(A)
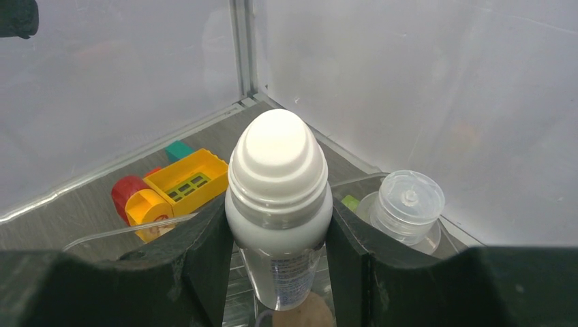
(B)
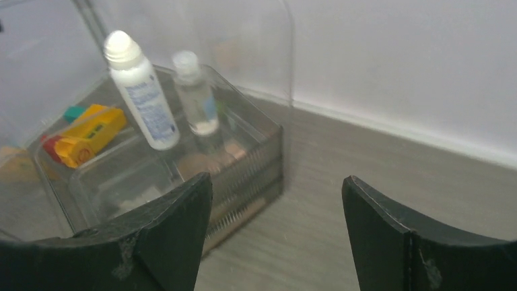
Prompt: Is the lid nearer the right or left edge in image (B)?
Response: Left

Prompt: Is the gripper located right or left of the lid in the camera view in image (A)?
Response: Left

